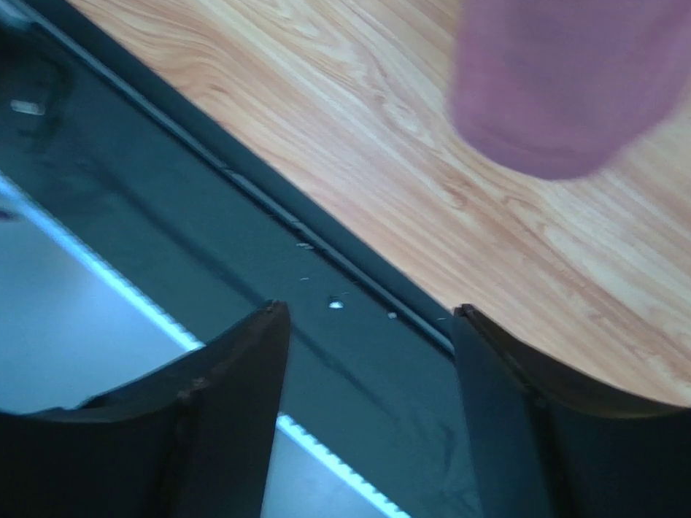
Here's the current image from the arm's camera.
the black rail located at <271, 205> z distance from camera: 31.7 centimetres.
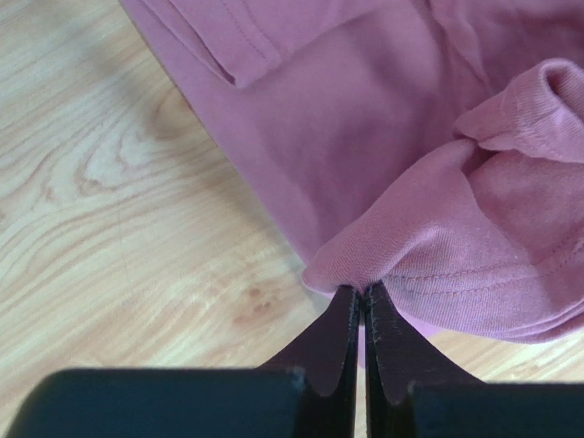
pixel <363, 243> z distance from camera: 13.5 centimetres.
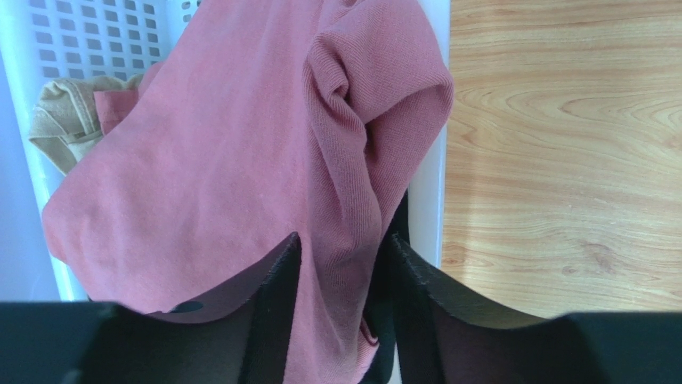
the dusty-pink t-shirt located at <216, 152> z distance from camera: 17.9 centimetres.
